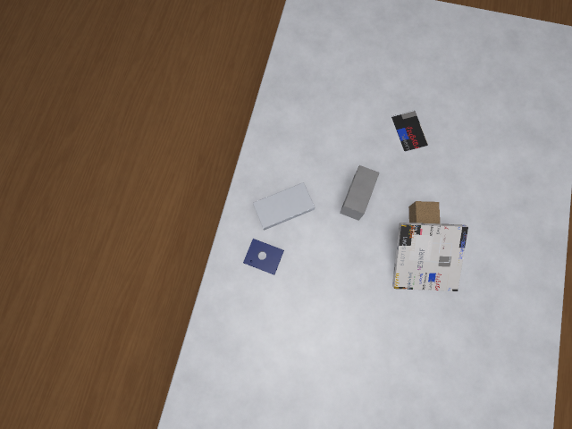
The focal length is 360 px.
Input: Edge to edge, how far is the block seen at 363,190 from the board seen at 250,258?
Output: 0.137 metres
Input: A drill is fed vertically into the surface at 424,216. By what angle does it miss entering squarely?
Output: 0°
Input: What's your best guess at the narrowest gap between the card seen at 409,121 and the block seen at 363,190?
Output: 0.098 metres
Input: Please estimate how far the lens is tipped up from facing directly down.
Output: 13°
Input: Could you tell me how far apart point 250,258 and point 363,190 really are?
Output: 0.254 metres
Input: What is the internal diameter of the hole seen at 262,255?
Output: 0.017 metres
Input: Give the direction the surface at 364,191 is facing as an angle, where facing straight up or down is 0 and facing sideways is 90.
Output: 0°
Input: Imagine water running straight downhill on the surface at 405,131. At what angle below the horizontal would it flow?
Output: 0°
